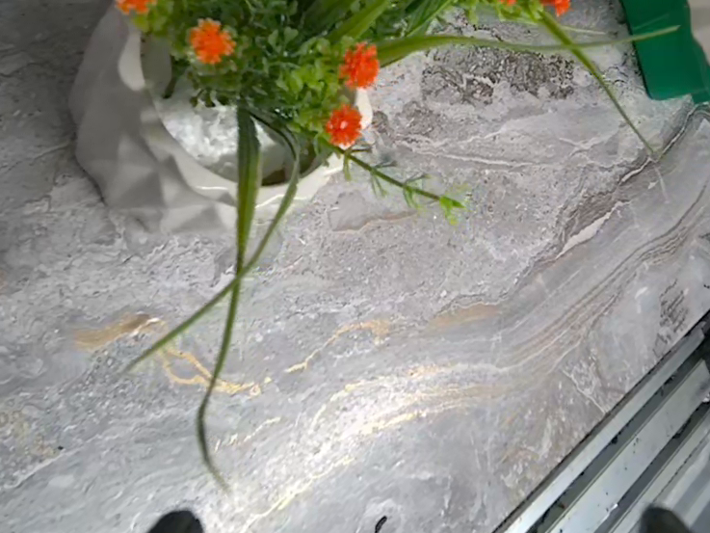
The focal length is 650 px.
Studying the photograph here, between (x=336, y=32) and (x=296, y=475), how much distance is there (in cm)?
19.4

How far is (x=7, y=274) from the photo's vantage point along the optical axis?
0.238 metres

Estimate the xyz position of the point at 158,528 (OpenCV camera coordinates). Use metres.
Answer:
(-0.025, 0.031, 0.092)

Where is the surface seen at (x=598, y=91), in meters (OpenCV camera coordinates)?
(0.160, -0.108, 0.398)

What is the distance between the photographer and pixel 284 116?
5.96 inches

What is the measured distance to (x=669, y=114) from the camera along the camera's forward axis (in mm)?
435

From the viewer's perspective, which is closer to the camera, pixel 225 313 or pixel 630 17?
pixel 225 313

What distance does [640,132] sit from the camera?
416 mm

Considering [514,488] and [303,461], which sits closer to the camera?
[303,461]

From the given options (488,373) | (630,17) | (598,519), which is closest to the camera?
(488,373)

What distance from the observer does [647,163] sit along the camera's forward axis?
418 millimetres

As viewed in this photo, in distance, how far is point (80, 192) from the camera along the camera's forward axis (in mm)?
250

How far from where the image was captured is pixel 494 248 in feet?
1.133

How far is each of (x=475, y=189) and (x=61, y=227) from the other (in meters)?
0.197

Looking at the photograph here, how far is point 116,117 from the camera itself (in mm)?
192

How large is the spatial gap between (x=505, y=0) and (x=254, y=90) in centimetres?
6.4

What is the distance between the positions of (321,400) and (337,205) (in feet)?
0.265

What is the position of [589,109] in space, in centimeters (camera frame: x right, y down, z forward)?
(15.1, -9.5, 39.3)

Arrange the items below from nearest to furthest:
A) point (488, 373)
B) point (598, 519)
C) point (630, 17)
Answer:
1. point (488, 373)
2. point (598, 519)
3. point (630, 17)

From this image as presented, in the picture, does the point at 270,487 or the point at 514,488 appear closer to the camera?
the point at 270,487

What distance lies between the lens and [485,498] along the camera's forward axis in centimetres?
33.1

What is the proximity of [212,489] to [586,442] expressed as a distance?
0.696 feet

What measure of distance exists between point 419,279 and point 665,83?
0.235m
